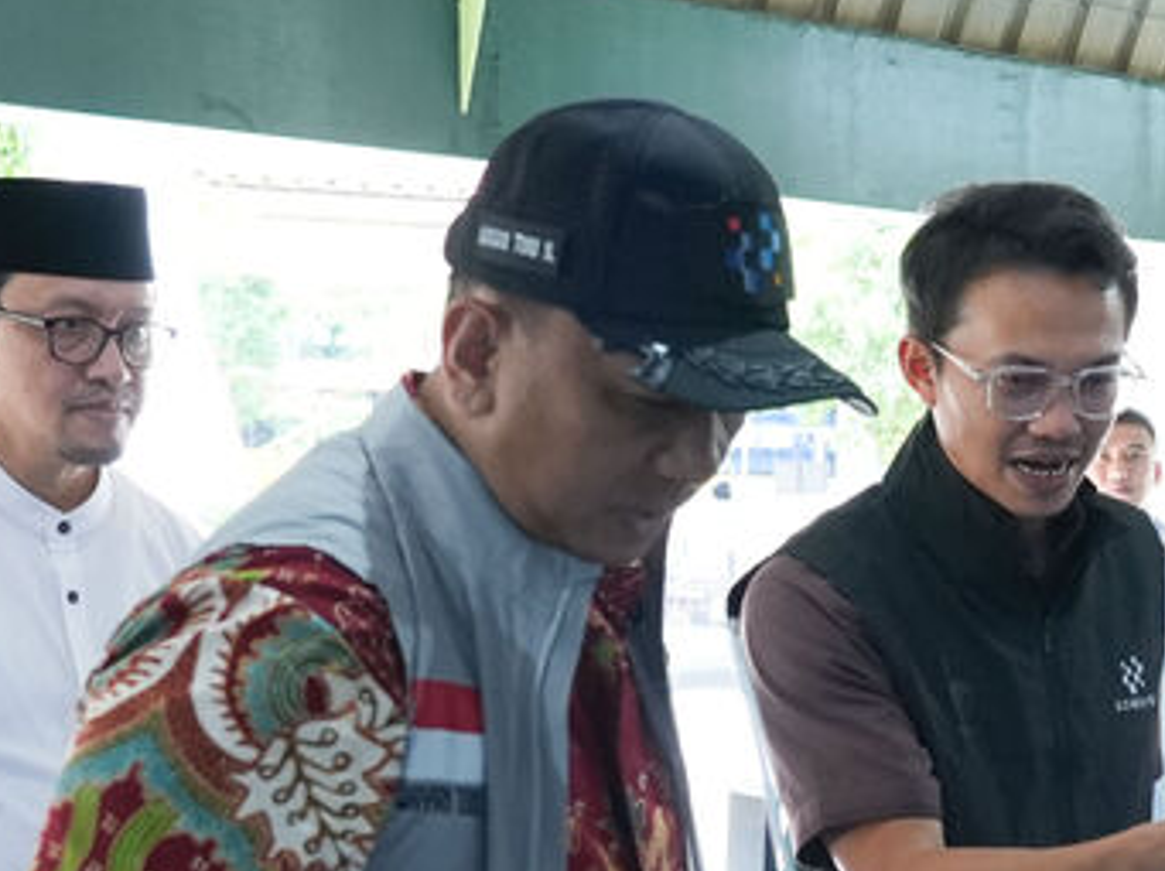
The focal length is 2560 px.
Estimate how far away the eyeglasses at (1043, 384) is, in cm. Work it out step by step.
Endpoints: (938, 360), (1131, 374)
Physical size ≈ 15.7 cm
Size in pixels = √((1131 - 938)² + (374 - 360)²) = 194 px
Distance from the camera = focal length · physical size / size in pixels = 2560 · 15.7 / 194 = 207.2 cm
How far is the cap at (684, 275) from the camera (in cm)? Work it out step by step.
Endpoints: (478, 182), (873, 410)
Physical size ≈ 25.6 cm
Size in pixels = √((873 - 478)² + (410 - 182)²) = 456 px
Distance from the camera = focal length · physical size / size in pixels = 2560 · 25.6 / 456 = 143.7 cm
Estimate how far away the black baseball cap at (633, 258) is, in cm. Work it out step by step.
Endpoints: (479, 181), (873, 411)
Physical size ≈ 25.6 cm
Size in pixels = √((873 - 479)² + (411 - 181)²) = 456 px
Distance from the camera = focal length · physical size / size in pixels = 2560 · 25.6 / 456 = 143.7 cm
